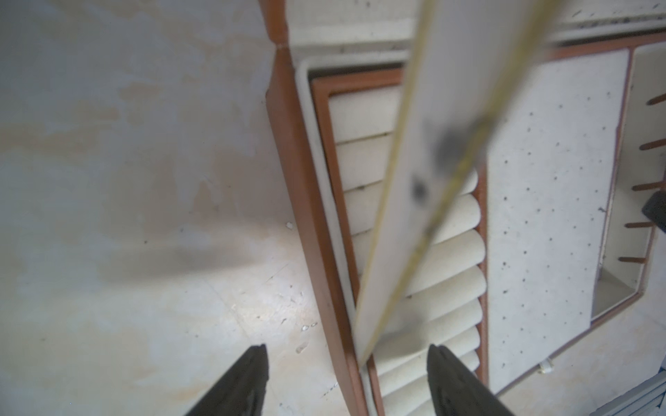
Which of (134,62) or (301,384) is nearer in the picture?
(134,62)

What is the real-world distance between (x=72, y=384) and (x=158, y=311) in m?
0.046

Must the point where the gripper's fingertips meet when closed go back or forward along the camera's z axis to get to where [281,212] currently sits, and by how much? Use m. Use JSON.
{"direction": "forward", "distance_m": 0.027}

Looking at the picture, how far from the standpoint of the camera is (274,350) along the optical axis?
5.46 inches

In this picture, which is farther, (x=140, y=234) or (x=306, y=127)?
(x=140, y=234)

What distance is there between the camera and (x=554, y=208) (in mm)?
111

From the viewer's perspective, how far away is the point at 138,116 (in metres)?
0.093

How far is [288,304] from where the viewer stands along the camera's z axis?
0.135 m

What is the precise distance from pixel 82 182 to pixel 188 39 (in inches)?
2.66

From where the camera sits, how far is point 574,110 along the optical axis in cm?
10.1

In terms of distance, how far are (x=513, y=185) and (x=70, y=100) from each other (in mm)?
177

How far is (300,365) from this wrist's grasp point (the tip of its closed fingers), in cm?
6.9

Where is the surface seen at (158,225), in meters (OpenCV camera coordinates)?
(-0.081, 0.003, 0.104)

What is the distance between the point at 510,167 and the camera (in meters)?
0.098

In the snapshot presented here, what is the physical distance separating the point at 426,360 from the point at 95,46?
0.553 ft

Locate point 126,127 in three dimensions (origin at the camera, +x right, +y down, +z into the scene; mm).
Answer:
(-85, -34, 93)

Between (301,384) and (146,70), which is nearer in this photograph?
(146,70)

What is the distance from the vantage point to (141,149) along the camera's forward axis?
9.6cm

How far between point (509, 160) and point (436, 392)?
0.294 ft

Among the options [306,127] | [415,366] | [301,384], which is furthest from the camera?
[301,384]

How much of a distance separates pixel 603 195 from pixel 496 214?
6.8 cm

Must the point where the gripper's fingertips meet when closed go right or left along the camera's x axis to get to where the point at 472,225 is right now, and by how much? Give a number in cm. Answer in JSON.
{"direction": "right", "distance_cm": 5.5}

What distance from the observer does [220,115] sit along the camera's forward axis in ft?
0.338

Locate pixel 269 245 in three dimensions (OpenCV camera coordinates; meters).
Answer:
(-0.037, 0.013, 0.124)

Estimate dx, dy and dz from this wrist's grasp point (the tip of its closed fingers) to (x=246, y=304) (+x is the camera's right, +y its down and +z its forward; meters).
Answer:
(-0.051, -0.007, 0.031)

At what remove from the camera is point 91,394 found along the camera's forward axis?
0.360 feet

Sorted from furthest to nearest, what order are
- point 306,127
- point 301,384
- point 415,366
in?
1. point 301,384
2. point 415,366
3. point 306,127
